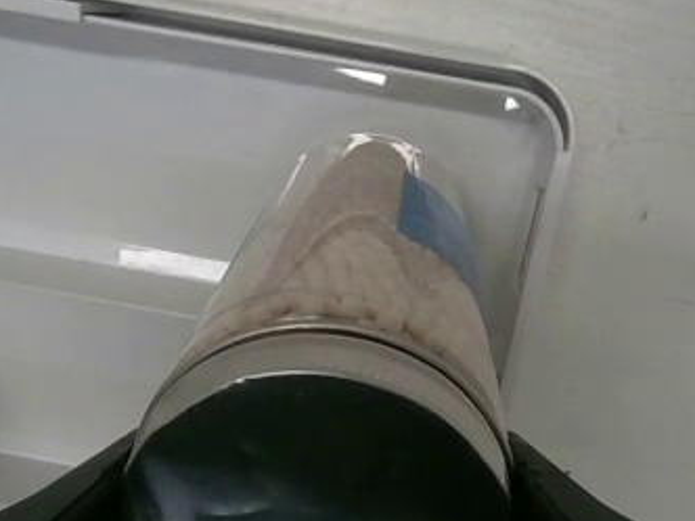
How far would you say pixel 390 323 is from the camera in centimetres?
12.3

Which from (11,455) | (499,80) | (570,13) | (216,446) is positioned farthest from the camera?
(11,455)

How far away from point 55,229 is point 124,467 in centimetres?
17.1

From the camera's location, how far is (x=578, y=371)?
0.275 m

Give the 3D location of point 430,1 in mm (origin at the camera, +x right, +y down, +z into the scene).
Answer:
(25, -76, 253)

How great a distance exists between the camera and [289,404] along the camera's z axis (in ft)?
0.346

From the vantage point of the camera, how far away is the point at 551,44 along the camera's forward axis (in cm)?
25.3

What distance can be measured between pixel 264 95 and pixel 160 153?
3.9 centimetres

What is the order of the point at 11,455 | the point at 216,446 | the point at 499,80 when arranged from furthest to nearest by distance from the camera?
1. the point at 11,455
2. the point at 499,80
3. the point at 216,446

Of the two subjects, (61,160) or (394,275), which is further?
(61,160)

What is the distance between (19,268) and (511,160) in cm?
16.6

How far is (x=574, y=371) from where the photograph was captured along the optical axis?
0.276 metres

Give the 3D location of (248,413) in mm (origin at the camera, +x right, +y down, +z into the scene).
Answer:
(-13, 20, 106)

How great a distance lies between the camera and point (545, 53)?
25.3 cm

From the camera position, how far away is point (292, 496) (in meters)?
0.107

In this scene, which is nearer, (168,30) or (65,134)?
(168,30)

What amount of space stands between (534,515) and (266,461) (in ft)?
0.122

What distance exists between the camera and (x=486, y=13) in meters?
0.253

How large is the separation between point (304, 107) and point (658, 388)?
0.150 meters

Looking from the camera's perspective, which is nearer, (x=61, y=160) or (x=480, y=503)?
(x=480, y=503)

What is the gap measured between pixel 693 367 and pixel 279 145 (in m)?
0.155

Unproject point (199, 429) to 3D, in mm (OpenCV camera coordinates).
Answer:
(-19, 22, 107)

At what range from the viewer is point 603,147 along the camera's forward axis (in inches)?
10.15
